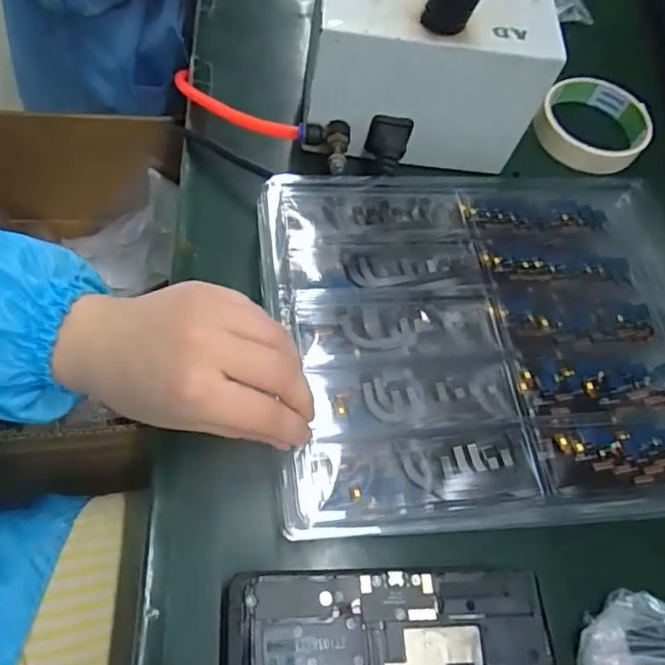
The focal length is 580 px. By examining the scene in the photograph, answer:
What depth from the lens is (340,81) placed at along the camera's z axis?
0.40m

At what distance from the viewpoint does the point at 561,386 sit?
1.161ft

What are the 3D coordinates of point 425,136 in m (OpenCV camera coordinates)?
(0.066, -0.142, 0.429)

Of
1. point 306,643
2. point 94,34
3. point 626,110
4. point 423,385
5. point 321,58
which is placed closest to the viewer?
point 306,643

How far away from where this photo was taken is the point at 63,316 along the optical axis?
277 millimetres

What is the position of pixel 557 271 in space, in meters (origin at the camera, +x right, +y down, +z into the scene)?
(0.148, -0.040, 0.399)

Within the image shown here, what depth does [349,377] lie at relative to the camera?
0.33 m

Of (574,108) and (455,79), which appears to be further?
(574,108)

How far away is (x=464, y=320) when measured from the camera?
36.3 cm

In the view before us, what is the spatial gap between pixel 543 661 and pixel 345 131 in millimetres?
348

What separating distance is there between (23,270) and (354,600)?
0.23 metres

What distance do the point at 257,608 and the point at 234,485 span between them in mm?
92

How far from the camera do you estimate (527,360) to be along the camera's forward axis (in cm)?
35.8

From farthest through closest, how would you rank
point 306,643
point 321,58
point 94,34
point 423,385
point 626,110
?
point 94,34, point 626,110, point 321,58, point 423,385, point 306,643

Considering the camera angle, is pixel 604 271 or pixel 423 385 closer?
pixel 423 385

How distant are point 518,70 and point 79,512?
1.575ft

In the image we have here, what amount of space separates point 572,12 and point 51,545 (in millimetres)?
660

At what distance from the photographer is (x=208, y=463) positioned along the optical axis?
1.142 feet

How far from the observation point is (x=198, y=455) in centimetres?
34.6

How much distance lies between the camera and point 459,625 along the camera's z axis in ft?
0.94

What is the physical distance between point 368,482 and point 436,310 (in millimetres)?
116

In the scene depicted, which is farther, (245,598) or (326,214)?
(326,214)

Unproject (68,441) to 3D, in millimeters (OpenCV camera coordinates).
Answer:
(-238, 98, 499)
